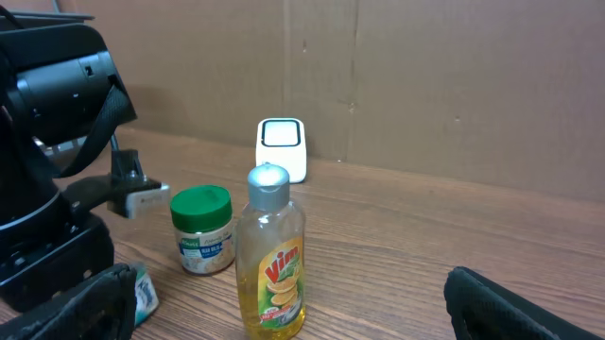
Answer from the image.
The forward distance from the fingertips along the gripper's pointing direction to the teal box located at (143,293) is 140 mm.
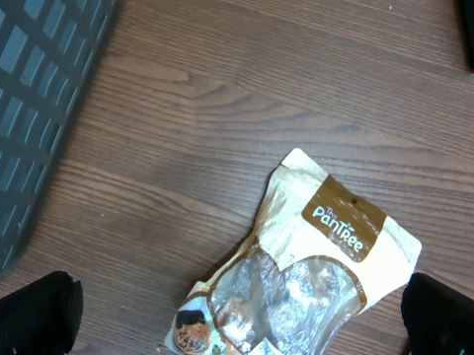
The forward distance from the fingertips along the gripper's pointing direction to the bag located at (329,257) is 155 mm.
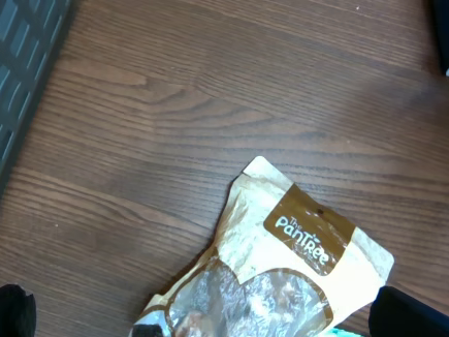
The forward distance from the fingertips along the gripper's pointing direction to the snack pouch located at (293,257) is 160 mm.
